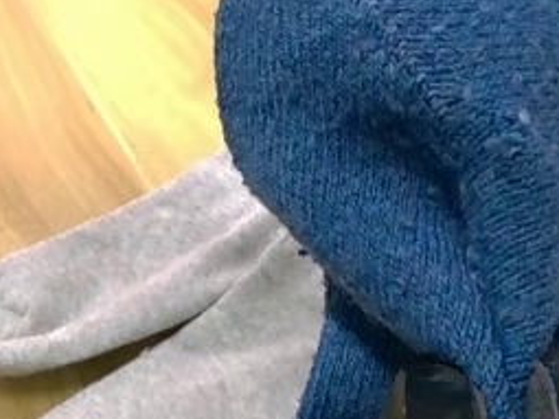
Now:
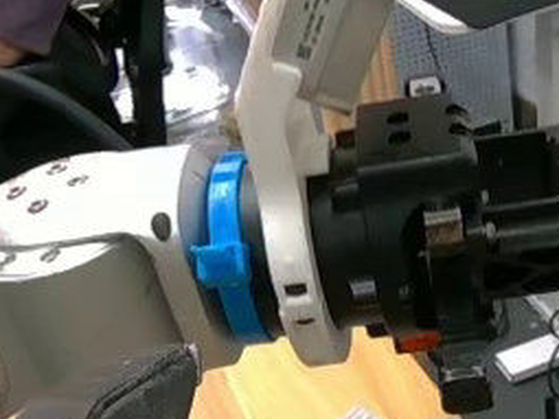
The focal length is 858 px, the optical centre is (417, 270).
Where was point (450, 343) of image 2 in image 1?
moved
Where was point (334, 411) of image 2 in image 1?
hidden
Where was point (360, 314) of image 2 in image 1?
moved
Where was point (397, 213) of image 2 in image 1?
out of view
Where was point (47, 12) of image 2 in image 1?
out of view
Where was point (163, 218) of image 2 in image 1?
out of view
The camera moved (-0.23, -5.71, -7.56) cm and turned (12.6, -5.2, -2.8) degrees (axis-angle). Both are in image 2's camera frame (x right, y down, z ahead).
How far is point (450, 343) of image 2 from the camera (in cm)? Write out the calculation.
Match in image 1: it moved, so can't triangulate
Depth ≈ 22.4 cm
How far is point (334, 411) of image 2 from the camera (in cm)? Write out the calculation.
Match in image 1: hidden, so can't triangulate
Depth ≈ 47.7 cm
